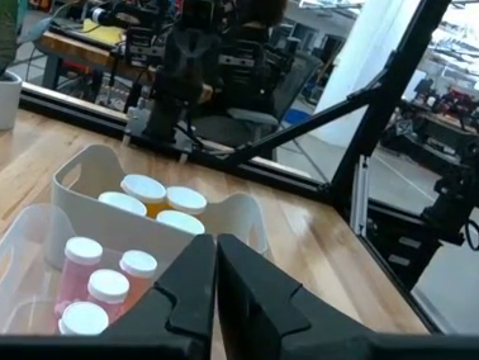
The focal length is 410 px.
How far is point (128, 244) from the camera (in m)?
0.339
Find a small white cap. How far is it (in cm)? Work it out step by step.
Location: (109, 285)
Endpoints: (89, 279), (127, 292)
Apparent size = √((127 − 89)² + (292 − 279)²) = 40 px
Actual size ≈ 2.8 cm
Distance = focal length × actual size ÷ apparent size = 410 × 2.8 ÷ 40 = 28.7 cm
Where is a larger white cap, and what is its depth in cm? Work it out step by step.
Location: (84, 321)
Endpoints: (61, 318), (108, 318)
Apparent size = 108 − 61 = 47 px
Actual size ≈ 2.7 cm
Distance = focal length × actual size ÷ apparent size = 410 × 2.7 ÷ 47 = 23.6 cm
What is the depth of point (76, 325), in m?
0.233
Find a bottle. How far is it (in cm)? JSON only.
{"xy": [84, 250], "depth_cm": 30.9}
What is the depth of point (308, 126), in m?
0.737
